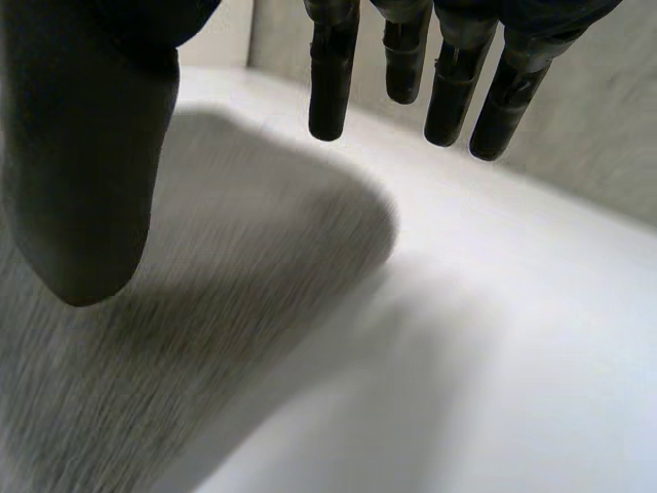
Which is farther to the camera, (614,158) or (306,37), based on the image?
(306,37)

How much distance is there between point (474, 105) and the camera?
2.008 feet

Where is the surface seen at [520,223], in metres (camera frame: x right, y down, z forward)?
(0.213, -0.021, 0.437)

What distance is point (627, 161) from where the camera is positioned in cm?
51.0

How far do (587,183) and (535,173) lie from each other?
6.8 cm

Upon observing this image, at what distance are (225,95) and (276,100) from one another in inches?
3.36

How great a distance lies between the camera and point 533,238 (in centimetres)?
41.3

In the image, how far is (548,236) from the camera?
428mm

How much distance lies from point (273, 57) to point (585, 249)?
697 mm

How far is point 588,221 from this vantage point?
492 millimetres

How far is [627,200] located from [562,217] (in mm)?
118

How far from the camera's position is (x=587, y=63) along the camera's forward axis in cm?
51.0

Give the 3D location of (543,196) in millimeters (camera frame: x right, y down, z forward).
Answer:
(288, -61, 530)

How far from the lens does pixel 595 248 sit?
1.413 feet

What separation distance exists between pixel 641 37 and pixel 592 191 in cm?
18.6

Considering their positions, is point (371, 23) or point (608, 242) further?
point (371, 23)

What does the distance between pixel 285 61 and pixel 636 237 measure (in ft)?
2.234

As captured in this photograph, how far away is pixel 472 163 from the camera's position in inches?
22.91

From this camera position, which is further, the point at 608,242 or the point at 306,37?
the point at 306,37

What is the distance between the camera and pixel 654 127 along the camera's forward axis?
48.4cm

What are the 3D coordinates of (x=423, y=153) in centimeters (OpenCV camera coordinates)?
(14.0, -12.8, 57.6)
